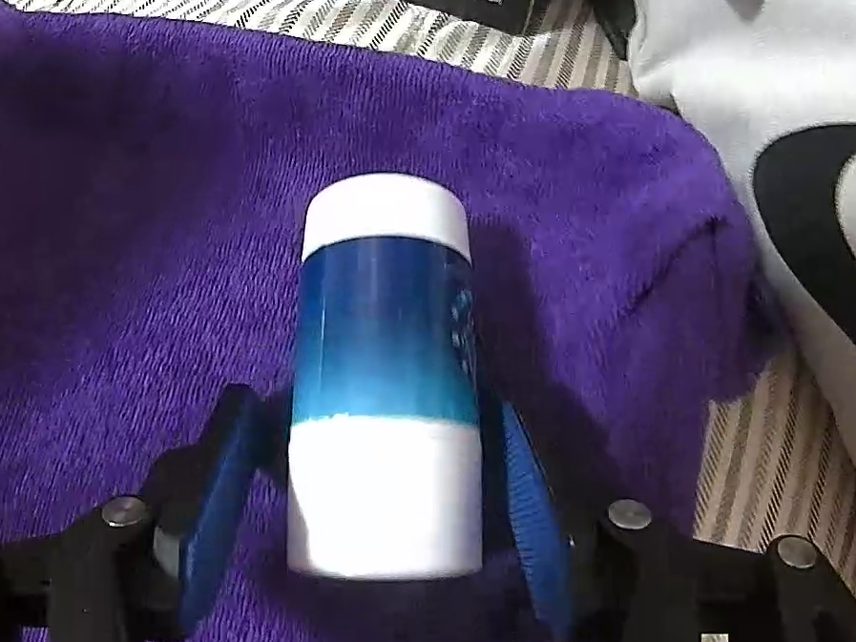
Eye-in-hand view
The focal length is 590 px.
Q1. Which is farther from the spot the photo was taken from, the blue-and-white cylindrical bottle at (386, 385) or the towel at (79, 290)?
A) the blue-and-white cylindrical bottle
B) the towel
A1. B) the towel

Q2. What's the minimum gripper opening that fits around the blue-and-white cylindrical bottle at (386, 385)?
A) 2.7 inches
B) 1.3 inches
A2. B) 1.3 inches

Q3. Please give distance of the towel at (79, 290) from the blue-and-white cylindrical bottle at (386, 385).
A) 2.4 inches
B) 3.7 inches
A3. B) 3.7 inches

